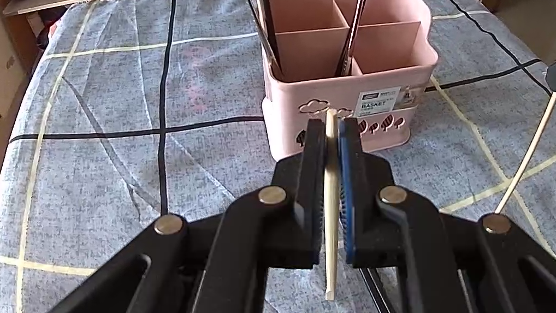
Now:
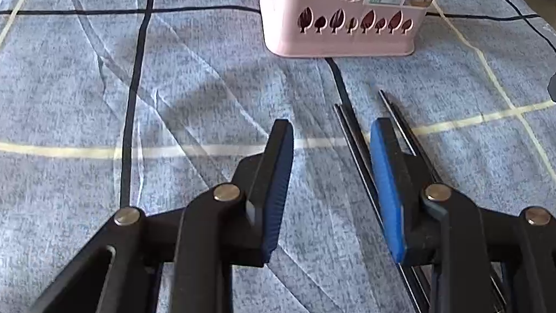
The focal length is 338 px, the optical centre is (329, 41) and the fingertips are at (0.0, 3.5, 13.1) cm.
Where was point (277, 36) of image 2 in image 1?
[280, 152]
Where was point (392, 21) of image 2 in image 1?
[385, 122]
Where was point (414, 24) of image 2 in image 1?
[407, 119]
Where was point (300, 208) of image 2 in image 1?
[312, 304]
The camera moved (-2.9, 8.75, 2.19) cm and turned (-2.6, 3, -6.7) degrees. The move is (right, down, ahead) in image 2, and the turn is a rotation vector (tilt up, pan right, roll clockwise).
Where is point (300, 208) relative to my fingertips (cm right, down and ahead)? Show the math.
In image 1: (312, 304)
Lens distortion: too large to triangulate
Depth ≈ 18.6 cm
Right of the camera ≈ -1.8 cm
Down from the camera ≈ 10.1 cm
From the fingertips = (right, down, depth) - fingertips = (-1.8, 10.1, 18.6) - (0.0, 3.5, 13.1) = (-1.8, 6.6, 5.5) cm
Between the fingers? no
